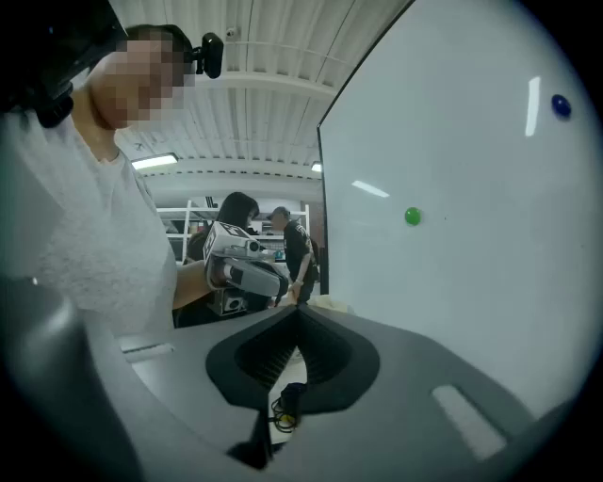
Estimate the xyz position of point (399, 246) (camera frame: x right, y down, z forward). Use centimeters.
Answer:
(19.2, 1.4, 24.6)

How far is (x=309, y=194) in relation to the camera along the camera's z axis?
8.890 feet

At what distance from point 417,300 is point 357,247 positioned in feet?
0.646

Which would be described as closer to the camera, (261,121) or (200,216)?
(261,121)

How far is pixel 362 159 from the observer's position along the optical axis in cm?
34.5

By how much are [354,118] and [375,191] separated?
274 millimetres

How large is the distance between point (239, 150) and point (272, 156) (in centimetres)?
51.3

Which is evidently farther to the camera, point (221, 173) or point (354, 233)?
point (221, 173)

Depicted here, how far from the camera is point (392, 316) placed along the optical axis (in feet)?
0.800

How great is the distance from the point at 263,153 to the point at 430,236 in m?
2.335

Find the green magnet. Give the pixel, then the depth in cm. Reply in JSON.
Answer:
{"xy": [411, 216], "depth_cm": 22.3}

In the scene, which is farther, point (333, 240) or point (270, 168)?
point (270, 168)

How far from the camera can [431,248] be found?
0.185 meters

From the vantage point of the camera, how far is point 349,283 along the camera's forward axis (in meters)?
0.390

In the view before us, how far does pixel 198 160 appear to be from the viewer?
178.8cm

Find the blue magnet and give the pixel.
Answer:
(562,104)

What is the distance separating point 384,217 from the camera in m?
0.284

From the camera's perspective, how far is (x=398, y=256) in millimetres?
249

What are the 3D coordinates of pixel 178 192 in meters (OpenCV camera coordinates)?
(-2.125, -0.804, 1.951)
